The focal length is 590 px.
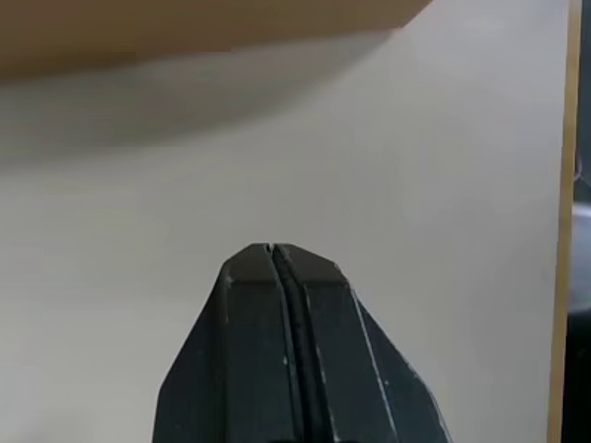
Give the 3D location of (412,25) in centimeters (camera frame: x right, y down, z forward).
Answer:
(4.1, -6.9, 21.0)

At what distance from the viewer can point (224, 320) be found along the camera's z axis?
0.223 ft

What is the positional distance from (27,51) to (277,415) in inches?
4.15

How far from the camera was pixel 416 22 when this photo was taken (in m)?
0.212

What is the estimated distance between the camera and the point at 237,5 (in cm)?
14.6

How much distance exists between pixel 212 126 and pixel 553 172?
13.8 centimetres

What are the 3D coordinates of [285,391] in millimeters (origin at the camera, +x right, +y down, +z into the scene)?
(-1, 18, 61)

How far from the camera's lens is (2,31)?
0.380 feet

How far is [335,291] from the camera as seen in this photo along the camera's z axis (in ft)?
0.244

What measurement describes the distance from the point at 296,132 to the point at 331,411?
4.92 inches

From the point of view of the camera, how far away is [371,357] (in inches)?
2.64

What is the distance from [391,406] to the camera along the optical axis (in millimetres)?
63

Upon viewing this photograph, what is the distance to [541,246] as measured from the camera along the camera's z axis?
0.220m

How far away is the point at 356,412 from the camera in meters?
0.061

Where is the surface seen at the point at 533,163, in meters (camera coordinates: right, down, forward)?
(0.087, -0.021, 0.226)
